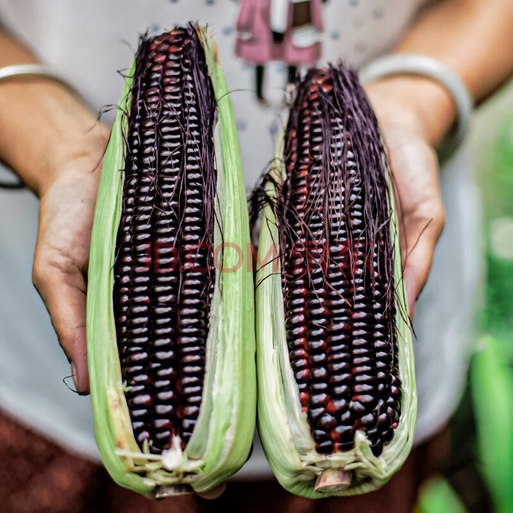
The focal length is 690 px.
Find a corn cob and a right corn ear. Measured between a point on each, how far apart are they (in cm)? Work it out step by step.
Corn cob: pixel (170, 279), depth ≈ 26.4 cm
Right corn ear: pixel (331, 300), depth ≈ 27.2 cm
Difference in the image plane ≈ 6.3 cm
Depth difference = 27.2 − 26.4 = 0.8 cm
Straight-line distance = √(difference in the image plane² + depth difference²) = √(6.3² + 0.8²) = 6.4 cm
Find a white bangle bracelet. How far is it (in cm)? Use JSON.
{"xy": [437, 76], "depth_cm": 36.6}
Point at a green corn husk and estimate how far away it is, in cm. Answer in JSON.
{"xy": [225, 329], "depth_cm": 26.5}
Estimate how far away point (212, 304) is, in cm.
27.0
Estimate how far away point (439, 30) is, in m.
0.396
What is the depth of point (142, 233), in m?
0.270
